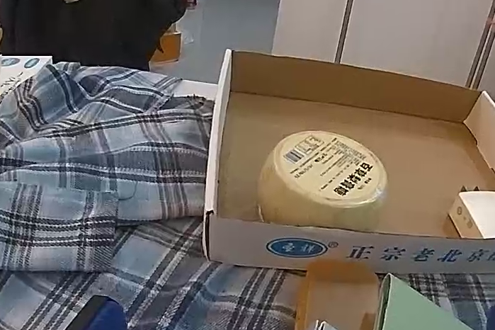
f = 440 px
(1) Which way should the white adapter slide to reach the farther side edge of the photo, left or right?
Solution: left
(2) If the camera panned left, would the white adapter's distance from the centre of the view grow?
Solution: yes
